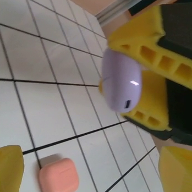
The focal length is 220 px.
<question>need to line up on the pink case at pixel column 58, row 178, how much each way
In meters, please. Answer in a sentence.</question>
<answer>To face the pink case at pixel column 58, row 178 head-on, the hand should translate 0.038 m left and 0.155 m down.</answer>
<question>How far forward of the tool tip is the pink case at pixel column 58, row 178, along the tool axis? In meters, please. Answer in a sentence.</question>
<answer>Along the gripper's pointing direction, the pink case at pixel column 58, row 178 lies ahead of the fingertips by 0.110 m.</answer>
